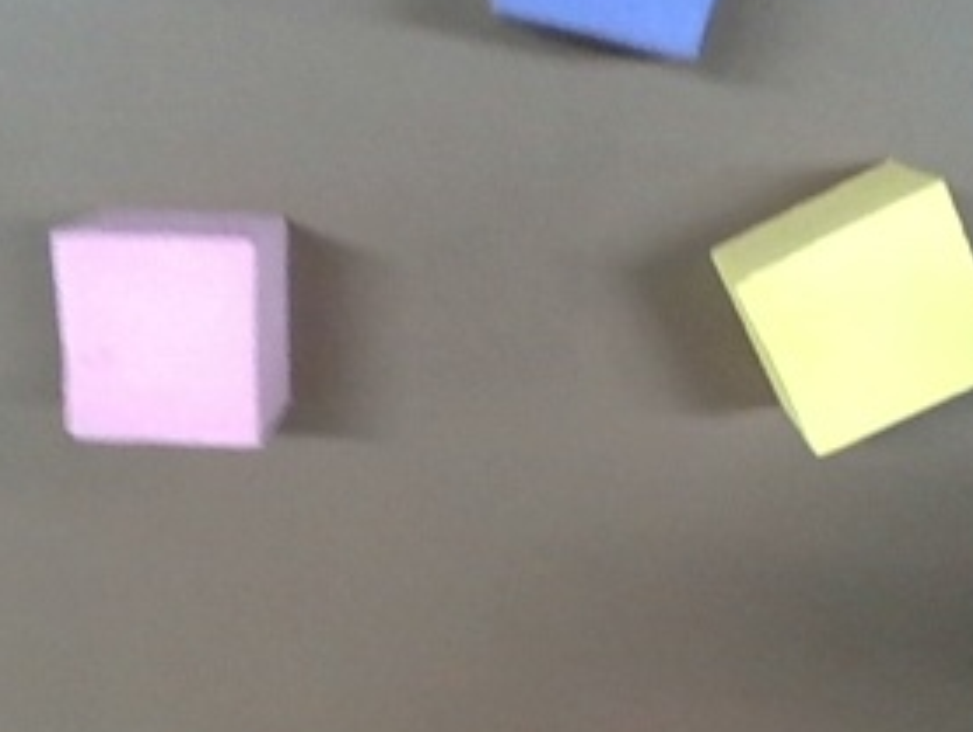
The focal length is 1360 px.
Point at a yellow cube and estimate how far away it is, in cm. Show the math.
Position in the image: (866, 299)
Opposite edges: (818, 197), (916, 410)
Size in the image = sqrt((916 - 818)**2 + (410 - 197)**2) = 234 px
Physical size ~ 7.2 cm
Depth = focal length * physical size / size in the image = 1360 * 7.2 / 234 = 41.8 cm
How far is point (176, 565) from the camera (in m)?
0.497
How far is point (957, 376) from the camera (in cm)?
39.7
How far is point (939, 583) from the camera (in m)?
0.480
